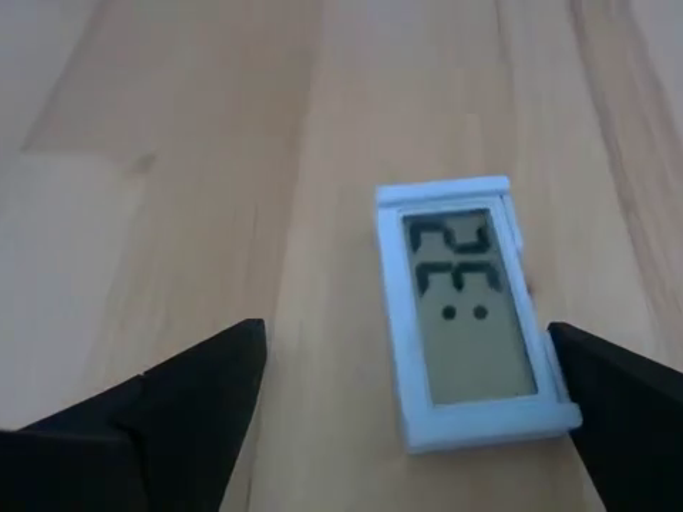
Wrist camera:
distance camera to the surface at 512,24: 165 mm
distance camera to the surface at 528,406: 88 mm
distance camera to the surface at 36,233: 137 mm
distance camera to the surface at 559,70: 151 mm
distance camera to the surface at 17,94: 169 mm
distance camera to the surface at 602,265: 116 mm
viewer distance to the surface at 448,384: 92 mm
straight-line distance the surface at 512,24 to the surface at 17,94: 180 mm
